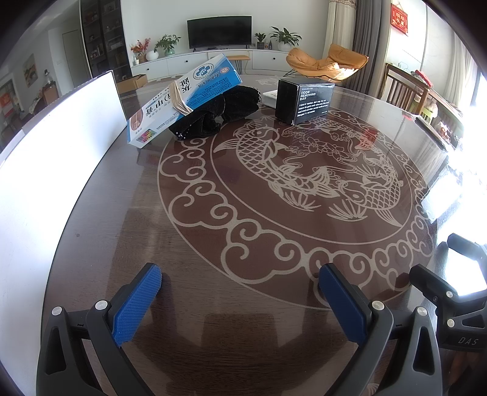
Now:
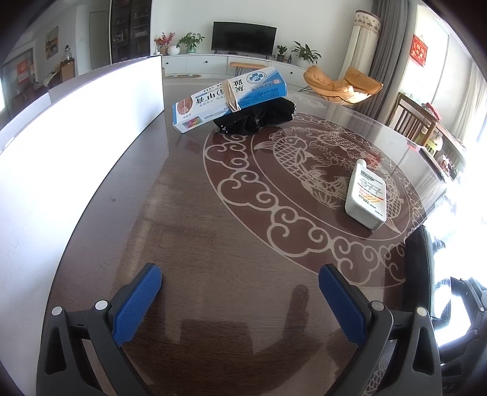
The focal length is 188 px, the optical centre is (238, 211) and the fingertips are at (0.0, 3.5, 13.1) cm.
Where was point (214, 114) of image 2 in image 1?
[165, 122]
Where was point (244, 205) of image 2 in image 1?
[196, 226]
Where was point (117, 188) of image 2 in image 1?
[80, 221]
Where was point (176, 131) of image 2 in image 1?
[134, 148]
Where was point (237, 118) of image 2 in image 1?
[192, 120]
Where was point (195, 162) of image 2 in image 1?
[152, 179]
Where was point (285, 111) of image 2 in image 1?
[248, 100]
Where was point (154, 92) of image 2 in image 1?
[112, 110]
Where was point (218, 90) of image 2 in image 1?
[166, 95]
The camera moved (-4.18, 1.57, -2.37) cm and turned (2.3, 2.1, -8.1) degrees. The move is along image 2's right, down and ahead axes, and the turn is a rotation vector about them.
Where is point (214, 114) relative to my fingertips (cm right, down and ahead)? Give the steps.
In image 1: (165, 122)
Lens distortion: too large to triangulate
Depth by eye ≈ 19.6 cm
Right of the camera ≈ -2.7 cm
Down from the camera ≈ -11.4 cm
From the fingertips = (right, down, depth) − fingertips = (-2.7, -11.4, 19.6) − (0.0, 3.5, 13.1) = (-2.7, -14.9, 6.5) cm
Between the fingers? no
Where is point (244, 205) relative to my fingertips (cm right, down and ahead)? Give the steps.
In image 1: (196, 226)
Lens distortion: small
Corrected for the turn = (196, 226) rotated by (-2.3, -2.1, 8.1) degrees = (186, 227)
Parallax in x = 186 − 244 = -58 px
Pixels from centre = 186 − 238 = -52 px
Depth = (focal length × move right − pixels from centre × move ahead) / parallax = (188 × (-4.18) − (-52) × (-2.37)) / (-58) = (-785.84 − 123.24) / (-58) = -909.08 / (-58) = 15.7 cm
Right of the camera = (x − centre x) × depth / focal length = (244 − 238) × 15.7 / 188 = 0.5 cm
Down from the camera = (y − centre y) × depth / focal length = (205 − 211) × 15.7 / 188 = -0.5 cm
From the fingertips = (right, down, depth) − fingertips = (0.5, -0.5, 15.7) − (0.0, 3.5, 13.1) = (0.5, -4.0, 2.6) cm
Between the fingers? no
